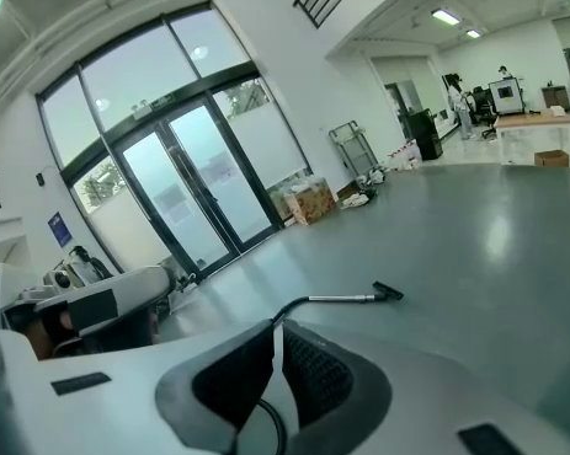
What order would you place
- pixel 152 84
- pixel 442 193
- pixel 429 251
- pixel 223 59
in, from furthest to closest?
1. pixel 223 59
2. pixel 152 84
3. pixel 442 193
4. pixel 429 251

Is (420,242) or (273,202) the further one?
(273,202)

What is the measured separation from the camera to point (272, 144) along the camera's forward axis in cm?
280.6

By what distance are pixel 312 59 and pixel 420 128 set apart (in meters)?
2.56

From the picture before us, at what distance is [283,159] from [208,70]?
1.84m

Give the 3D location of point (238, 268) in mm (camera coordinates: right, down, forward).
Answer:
(-636, 564, 2476)

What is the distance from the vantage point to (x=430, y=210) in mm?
1520

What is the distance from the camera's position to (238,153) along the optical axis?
2.58 metres

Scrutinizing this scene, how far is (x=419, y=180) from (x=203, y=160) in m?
3.00

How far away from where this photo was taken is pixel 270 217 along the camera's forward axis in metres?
2.93

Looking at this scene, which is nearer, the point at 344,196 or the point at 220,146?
the point at 220,146

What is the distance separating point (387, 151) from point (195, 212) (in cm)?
358.0

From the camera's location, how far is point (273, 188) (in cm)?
292.5

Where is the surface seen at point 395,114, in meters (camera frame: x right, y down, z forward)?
(2.354, -2.382, 3.309)

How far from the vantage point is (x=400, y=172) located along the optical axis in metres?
2.77

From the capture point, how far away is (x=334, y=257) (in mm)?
1677

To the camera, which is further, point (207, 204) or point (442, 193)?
point (207, 204)

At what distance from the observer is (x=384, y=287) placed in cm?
107.4

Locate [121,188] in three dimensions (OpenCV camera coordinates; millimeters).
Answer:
(-2282, -549, 2082)

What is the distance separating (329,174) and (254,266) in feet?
6.05

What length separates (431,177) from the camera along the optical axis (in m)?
2.09

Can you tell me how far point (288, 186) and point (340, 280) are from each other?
1.99 meters

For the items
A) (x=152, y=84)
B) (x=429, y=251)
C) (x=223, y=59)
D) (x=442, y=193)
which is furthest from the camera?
(x=223, y=59)
